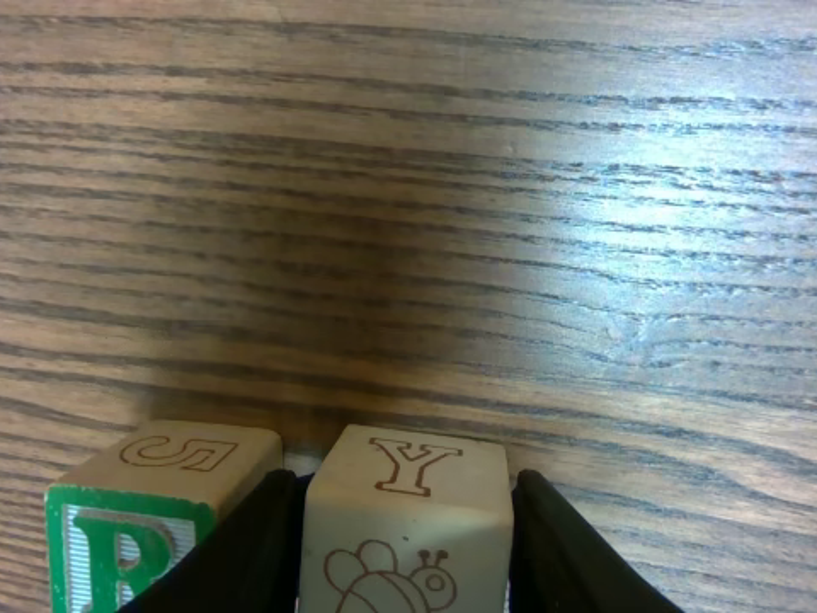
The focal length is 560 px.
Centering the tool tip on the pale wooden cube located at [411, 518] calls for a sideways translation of 4 millimeters right.
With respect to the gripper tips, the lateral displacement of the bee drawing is 6 millimeters right.
